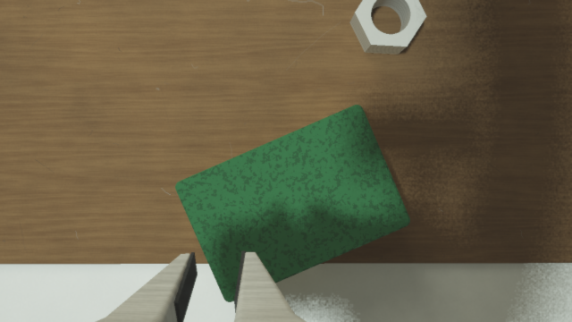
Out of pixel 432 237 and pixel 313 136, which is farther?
pixel 432 237

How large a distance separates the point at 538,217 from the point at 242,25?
0.649 ft

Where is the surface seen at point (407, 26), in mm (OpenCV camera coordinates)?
(62, -69, 211)

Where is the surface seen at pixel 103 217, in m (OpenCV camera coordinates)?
(-0.102, 0.032, 0.230)

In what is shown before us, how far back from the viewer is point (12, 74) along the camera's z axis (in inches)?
8.96

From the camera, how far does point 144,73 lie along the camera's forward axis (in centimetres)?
22.8

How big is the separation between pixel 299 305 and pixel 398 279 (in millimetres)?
58

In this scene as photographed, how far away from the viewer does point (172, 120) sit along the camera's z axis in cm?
22.9

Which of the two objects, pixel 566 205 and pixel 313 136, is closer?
pixel 313 136

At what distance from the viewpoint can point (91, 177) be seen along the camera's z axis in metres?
0.229

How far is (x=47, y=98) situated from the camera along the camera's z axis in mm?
228

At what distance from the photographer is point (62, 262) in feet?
0.755

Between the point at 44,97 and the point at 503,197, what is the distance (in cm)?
26.3

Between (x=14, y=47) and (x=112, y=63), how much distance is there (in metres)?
0.055

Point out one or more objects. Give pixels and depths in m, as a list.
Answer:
- nut (382, 41): 0.211 m
- sponge (294, 199): 0.196 m

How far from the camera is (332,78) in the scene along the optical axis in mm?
229

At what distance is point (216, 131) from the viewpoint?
229 mm
